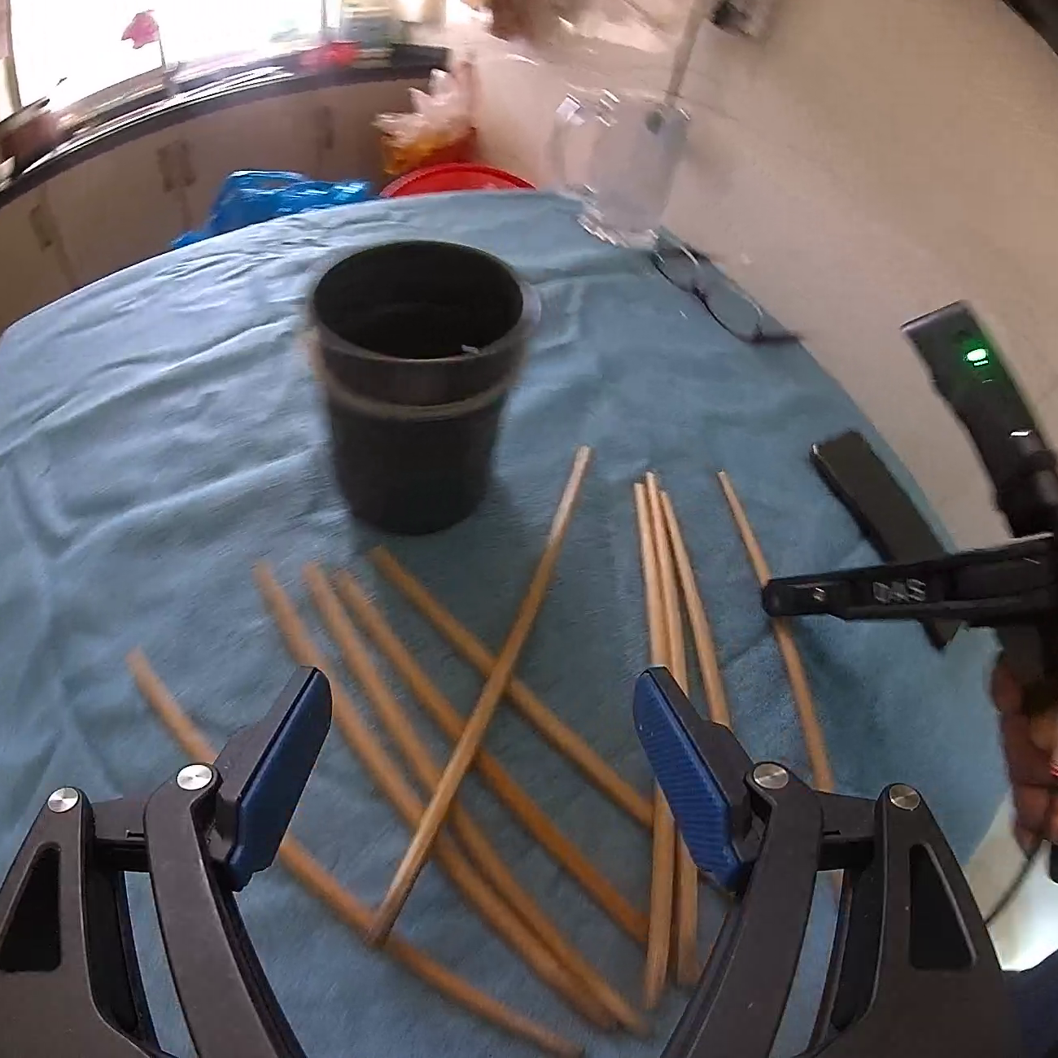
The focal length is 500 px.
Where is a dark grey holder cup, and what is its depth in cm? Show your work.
Location: (415, 424)
Edges: (322, 397), (518, 376)
Span in the image = sqrt((518 - 322)**2 + (397 - 376)**2) = 197 px
Real span ~ 6.6 cm
Depth = focal length * real span / span in the image = 500 * 6.6 / 197 = 16.8 cm
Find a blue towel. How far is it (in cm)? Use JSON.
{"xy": [122, 456], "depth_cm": 22.4}
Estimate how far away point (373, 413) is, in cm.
15.2
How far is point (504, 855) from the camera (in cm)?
15.3
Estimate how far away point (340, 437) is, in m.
0.18
